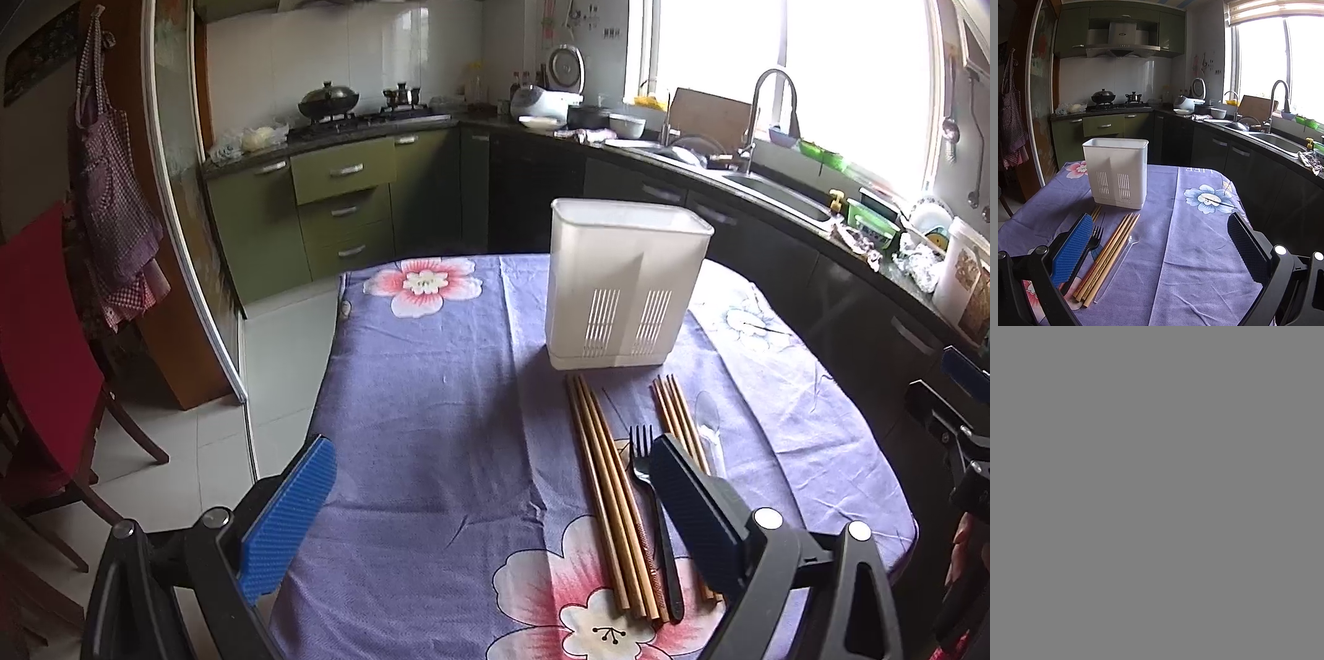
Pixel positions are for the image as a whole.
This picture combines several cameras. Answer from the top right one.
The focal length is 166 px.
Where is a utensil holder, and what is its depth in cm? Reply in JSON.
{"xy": [1116, 175], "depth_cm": 35.5}
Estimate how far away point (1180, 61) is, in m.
2.024
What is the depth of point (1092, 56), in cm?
176.7
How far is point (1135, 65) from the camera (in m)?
2.103
